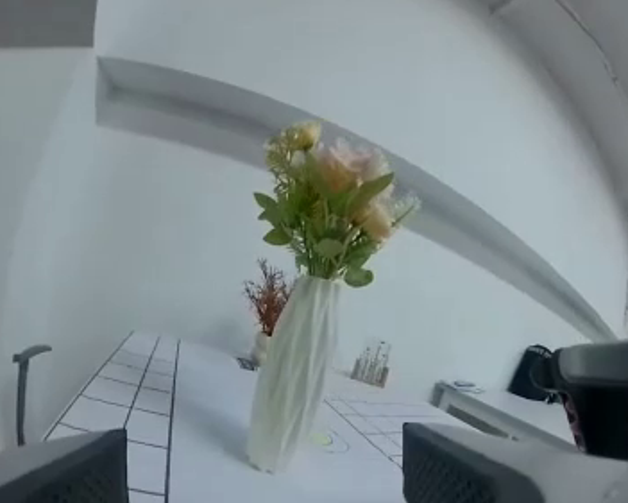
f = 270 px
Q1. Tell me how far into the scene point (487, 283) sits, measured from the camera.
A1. 125.1 cm.

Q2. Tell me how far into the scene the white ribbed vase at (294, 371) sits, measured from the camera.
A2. 23.3 cm.

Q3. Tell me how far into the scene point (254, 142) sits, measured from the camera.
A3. 86.0 cm.

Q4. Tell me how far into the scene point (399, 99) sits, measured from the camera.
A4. 92.1 cm.

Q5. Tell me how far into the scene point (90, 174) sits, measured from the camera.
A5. 65.6 cm.

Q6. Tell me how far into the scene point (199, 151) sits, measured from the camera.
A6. 79.0 cm.

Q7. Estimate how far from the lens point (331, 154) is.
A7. About 24.5 cm from the camera.

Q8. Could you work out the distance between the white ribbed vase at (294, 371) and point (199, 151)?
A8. Straight line: 77.8 cm.

